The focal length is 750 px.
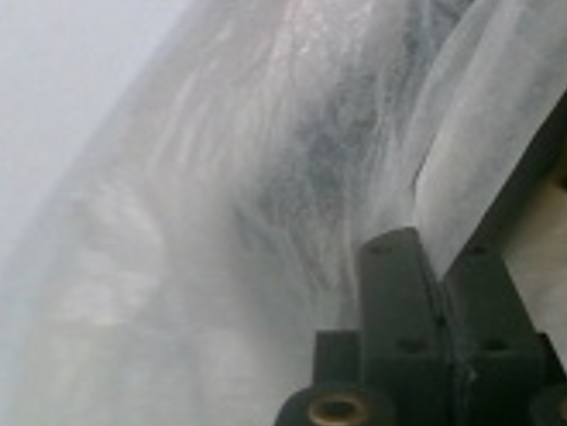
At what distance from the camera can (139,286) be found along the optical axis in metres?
0.201

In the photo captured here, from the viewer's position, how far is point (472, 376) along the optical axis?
0.077 m

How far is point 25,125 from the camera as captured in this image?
23.3 cm

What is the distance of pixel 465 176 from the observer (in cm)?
12.8

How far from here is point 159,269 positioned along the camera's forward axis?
0.201 m

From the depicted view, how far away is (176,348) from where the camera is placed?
0.190 metres

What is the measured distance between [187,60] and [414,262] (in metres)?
0.149

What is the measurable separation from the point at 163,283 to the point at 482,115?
0.101 m

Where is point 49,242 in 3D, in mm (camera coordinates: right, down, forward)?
(-64, 8, 214)

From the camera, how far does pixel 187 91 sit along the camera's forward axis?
22.8 centimetres

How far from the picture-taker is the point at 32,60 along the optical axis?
0.806ft

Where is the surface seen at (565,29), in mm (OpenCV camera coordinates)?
(55, -36, 143)

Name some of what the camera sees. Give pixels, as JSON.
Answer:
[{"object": "bag", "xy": [310, 91]}]
